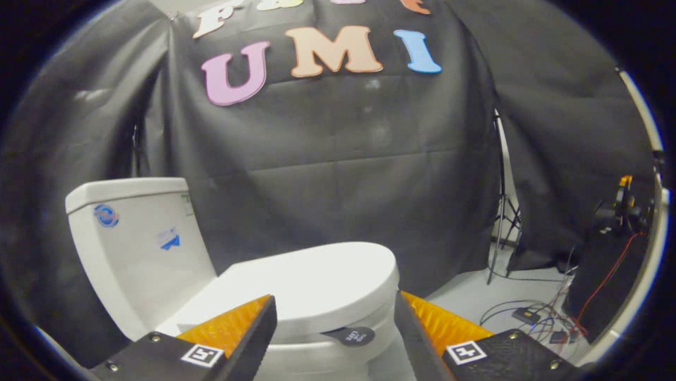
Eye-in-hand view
camera-to-light stand at (503, 202) distance (mm) = 964
depth of pixel (361, 91) (mm) = 823
d(the light stand at (503, 202), pixel (370, 182)) (mm) = 751
viewer distance to pixel (493, 185) (mm) = 894
distance from camera to pixel (228, 157) (mm) = 810
